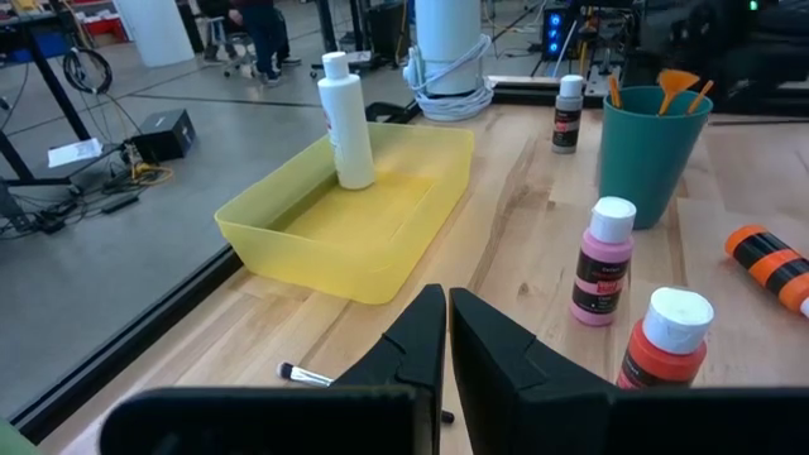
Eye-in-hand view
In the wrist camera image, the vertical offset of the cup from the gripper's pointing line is 9 mm up.
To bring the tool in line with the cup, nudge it right.
